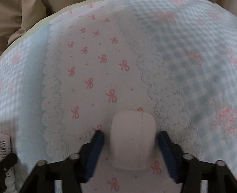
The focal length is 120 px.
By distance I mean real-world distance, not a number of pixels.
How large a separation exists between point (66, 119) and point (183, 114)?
0.14 m

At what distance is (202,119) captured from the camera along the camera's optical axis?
107 mm

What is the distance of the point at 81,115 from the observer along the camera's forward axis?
0.13 meters

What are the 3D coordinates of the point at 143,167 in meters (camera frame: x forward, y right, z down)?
(0.097, 0.023, 0.068)

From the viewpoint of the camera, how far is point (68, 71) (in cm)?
15.8

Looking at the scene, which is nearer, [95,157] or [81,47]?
[95,157]

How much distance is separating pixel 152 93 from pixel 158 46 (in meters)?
0.07

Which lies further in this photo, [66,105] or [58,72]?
[58,72]

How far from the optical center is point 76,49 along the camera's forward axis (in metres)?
0.17

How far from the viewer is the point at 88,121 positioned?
128 millimetres

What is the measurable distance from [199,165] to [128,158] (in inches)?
2.46

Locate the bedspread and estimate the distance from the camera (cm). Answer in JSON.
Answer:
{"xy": [216, 63], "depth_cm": 12.8}

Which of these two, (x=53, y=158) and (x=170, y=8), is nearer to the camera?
(x=53, y=158)

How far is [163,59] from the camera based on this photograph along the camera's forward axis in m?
0.14

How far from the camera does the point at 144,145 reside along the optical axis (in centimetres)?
9.8

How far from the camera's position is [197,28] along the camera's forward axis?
0.16m

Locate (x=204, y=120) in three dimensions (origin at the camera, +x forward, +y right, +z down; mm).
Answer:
(106, 96, 25)

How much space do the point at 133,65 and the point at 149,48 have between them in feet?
0.12
